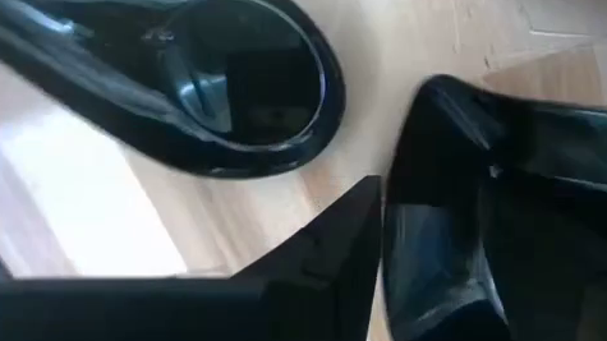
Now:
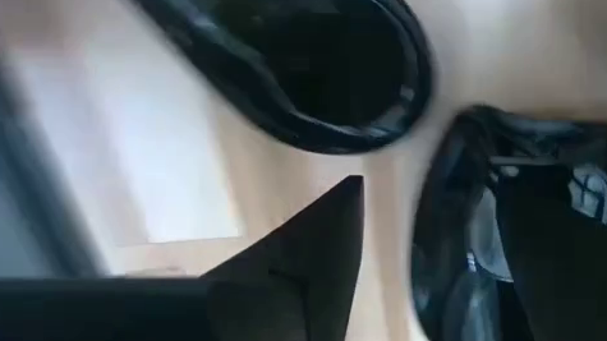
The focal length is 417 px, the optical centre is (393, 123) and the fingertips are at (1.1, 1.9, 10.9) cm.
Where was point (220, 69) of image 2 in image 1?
[108, 112]
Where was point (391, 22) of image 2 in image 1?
[275, 14]
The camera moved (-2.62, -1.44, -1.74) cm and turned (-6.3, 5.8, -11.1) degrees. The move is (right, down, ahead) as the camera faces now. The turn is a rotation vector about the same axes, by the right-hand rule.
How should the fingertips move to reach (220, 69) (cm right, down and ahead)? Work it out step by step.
Same point in image 1: (108, 112)
Lens distortion: small
With the camera's turn undone = (108, 112) rotated by (6.3, -5.8, 11.1) degrees = (49, -1)
Disparity in x = 49 − 220 = -171 px
Pixels from centre = 49 − 393 = -344 px
Depth = (focal length × move right − pixels from centre × move ahead) / disparity = (417 × (-2.62) − (-344) × (-1.74)) / (-171) = (-1092.54 − 598.56) / (-171) = -1691.1 / (-171) = 9.9 cm
Right of the camera = (x − centre x) × depth / focal length = (220 − 393) × 9.9 / 417 = -4.1 cm
Down from the camera = (y − centre y) × depth / focal length = (69 − 123) × 9.9 / 417 = -1.3 cm
From the fingertips = (right, down, depth) − fingertips = (-4.1, -1.3, 9.9) − (1.1, 1.9, 10.9) = (-5.2, -3.2, -1.0) cm
Between the fingers? no
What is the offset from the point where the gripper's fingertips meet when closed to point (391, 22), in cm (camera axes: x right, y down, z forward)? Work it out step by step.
Same point in image 1: (275, 14)
Lens distortion: small
With the camera's turn undone = (275, 14) rotated by (6.3, -5.8, 11.1) degrees = (252, -68)
Disparity in x = 252 − 391 = -139 px
Pixels from centre = 252 − 393 = -141 px
Depth = (focal length × move right − pixels from centre × move ahead) / disparity = (417 × (-2.62) − (-141) × (-1.74)) / (-139) = (-1092.54 − 245.34) / (-139) = -1337.88 / (-139) = 9.6 cm
Right of the camera = (x − centre x) × depth / focal length = (391 − 393) × 9.6 / 417 = 0.0 cm
Down from the camera = (y − centre y) × depth / focal length = (22 − 123) × 9.6 / 417 = -2.3 cm
From the fingertips = (right, down, depth) − fingertips = (0.0, -2.3, 9.6) − (1.1, 1.9, 10.9) = (-1.1, -4.2, -1.3) cm
Between the fingers? no
